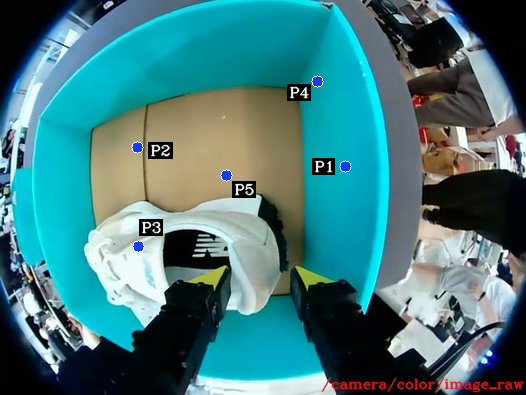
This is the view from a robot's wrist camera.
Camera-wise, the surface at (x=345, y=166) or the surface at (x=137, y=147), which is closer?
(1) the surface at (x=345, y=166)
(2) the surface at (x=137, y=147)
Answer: (1)
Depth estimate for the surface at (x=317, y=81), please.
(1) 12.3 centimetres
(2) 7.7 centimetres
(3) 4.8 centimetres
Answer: (1)
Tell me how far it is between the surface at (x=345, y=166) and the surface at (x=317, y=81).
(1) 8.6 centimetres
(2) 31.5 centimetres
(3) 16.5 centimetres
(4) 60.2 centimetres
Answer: (1)
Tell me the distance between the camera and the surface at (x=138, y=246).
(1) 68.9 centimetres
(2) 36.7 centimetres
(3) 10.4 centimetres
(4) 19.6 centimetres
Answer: (3)
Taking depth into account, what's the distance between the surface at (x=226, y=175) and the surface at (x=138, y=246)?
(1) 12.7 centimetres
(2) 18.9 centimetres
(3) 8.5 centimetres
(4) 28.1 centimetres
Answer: (1)
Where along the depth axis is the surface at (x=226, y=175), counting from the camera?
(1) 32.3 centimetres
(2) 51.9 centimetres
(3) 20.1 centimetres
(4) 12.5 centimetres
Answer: (3)
